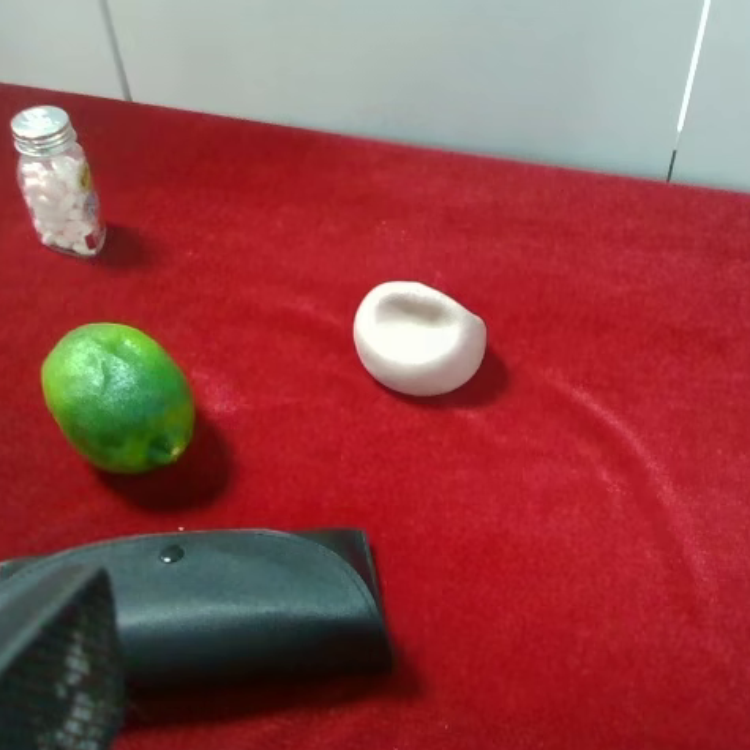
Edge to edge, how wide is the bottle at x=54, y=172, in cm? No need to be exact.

Roughly 4 cm.

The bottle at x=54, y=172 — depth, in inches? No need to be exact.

That's 22 in.

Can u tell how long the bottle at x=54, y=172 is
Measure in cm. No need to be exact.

About 9 cm, I think.

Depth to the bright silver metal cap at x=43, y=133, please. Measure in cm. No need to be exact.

53 cm.

